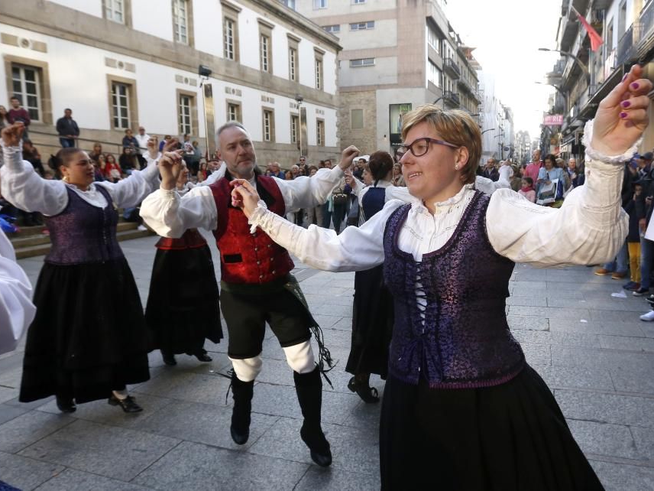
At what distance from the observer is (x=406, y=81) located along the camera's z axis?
41666mm

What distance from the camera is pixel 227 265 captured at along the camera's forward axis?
3.17 metres

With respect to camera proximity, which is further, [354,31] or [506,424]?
[354,31]

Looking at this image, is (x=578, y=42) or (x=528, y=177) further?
(x=578, y=42)

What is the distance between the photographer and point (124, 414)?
3.80 m

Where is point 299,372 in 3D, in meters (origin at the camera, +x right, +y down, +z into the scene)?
(-0.16, 0.74, 3.14)

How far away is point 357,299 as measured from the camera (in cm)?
412

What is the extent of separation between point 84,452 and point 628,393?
12.4 feet

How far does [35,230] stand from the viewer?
11574 mm

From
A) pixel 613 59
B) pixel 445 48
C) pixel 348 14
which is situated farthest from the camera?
pixel 445 48

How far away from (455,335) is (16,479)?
2.65 meters

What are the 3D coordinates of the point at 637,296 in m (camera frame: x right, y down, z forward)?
(4.09, 0.67, 7.19)

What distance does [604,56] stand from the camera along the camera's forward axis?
23.7 meters

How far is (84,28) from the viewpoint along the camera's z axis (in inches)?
635

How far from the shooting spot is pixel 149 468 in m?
3.06

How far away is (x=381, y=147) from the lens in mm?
40785

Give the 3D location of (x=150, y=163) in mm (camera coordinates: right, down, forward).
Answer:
(-1507, -699, 4503)

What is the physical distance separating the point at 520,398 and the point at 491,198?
70cm

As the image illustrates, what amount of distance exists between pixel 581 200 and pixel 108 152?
16884 mm

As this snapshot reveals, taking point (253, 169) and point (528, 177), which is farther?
point (528, 177)

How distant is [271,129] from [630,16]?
16.0 meters

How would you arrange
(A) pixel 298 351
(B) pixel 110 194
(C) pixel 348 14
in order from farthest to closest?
(C) pixel 348 14
(B) pixel 110 194
(A) pixel 298 351

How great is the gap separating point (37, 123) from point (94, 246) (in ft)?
42.8
